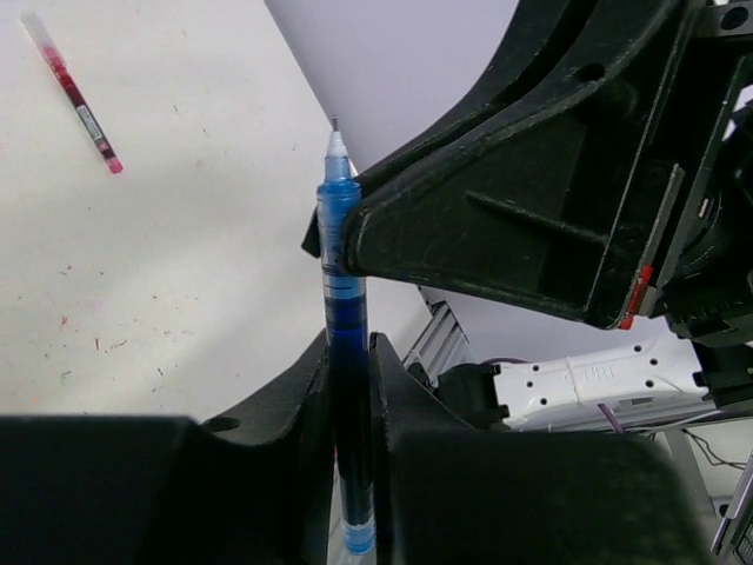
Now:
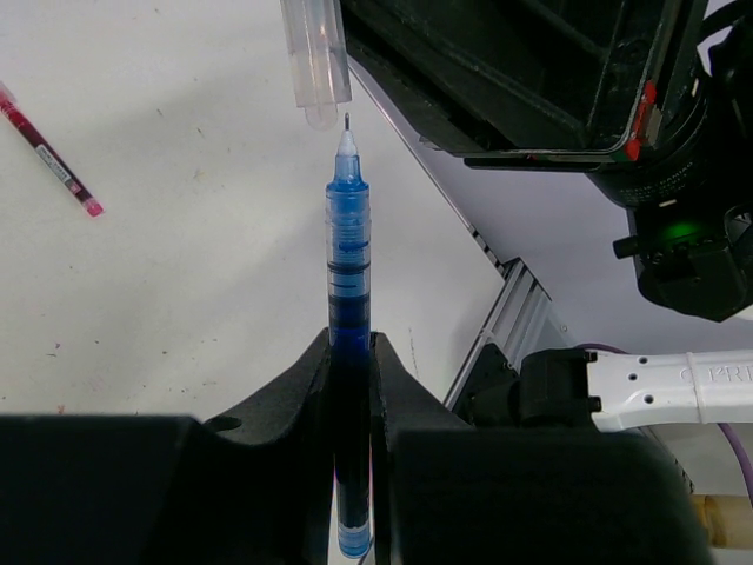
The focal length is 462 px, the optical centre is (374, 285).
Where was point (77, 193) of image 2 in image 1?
[104, 151]
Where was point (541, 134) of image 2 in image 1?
moved
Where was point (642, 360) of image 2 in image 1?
[535, 368]
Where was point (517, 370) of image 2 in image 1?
[436, 387]
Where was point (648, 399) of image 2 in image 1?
[543, 401]
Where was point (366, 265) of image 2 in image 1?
moved
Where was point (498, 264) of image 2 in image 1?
[427, 303]
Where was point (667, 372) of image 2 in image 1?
[554, 377]
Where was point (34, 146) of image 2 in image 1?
[76, 106]
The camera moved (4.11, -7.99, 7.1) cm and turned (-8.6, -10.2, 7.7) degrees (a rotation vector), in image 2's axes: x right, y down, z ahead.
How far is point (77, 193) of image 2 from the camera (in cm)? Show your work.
In image 1: (104, 151)
Lens distortion: small
Without the rotation = (104, 151) rotated by (8.6, 10.2, -7.7) degrees = (176, 119)
Disparity in x = 176 - 77 = 99 px
Pixels from centre = 176 - 374 = -198 px
Depth = (focal length · move right - pixels from centre · move ahead) / disparity = (462 · 4.11 - (-198) · 7.1) / 99 = (1898.82 - (-1405.8)) / 99 = 3304.62 / 99 = 33.4 cm
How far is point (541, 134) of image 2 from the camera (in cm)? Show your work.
In image 1: it moved, so can't triangulate
Depth by eye ≈ 11.7 cm
